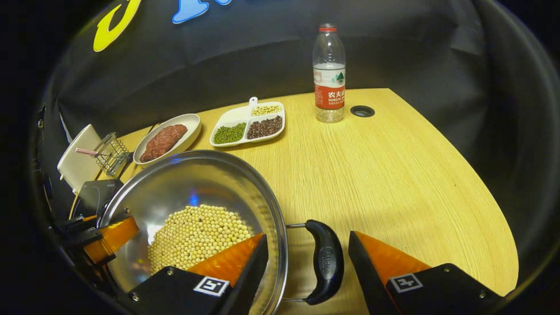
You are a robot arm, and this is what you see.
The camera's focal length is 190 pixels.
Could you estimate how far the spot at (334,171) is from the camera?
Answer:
Maybe 25.8 centimeters.
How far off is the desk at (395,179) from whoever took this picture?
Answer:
The depth is 22.0 centimeters.
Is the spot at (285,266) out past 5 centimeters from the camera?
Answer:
yep
